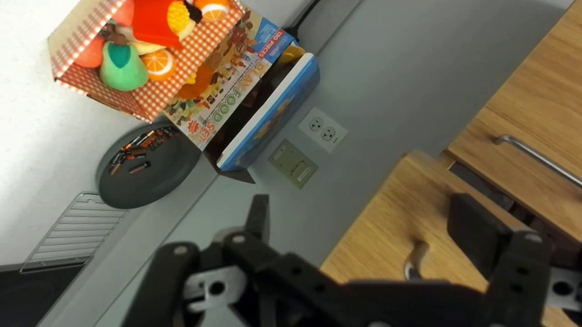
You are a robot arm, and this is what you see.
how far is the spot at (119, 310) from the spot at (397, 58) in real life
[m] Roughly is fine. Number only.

0.97

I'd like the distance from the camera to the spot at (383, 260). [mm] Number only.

181

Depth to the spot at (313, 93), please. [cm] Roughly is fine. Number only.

85

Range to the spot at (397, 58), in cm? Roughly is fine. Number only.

80

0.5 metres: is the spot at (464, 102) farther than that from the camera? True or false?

True

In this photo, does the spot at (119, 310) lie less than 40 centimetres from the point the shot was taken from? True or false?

False

